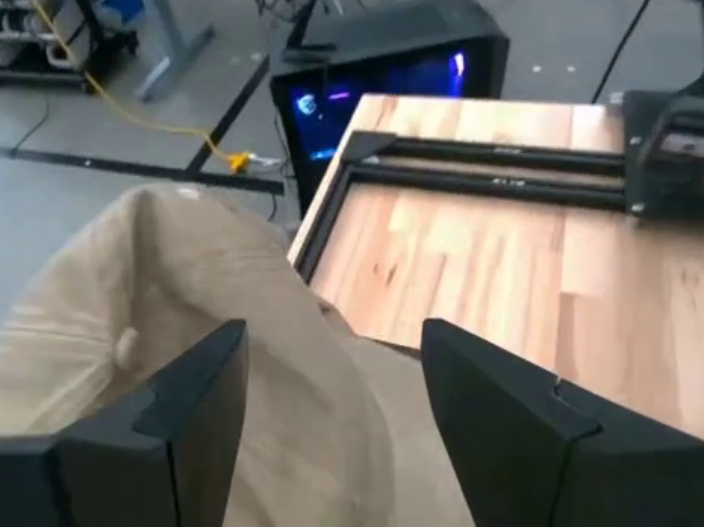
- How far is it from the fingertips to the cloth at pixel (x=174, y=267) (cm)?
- It measures 9.9 centimeters.
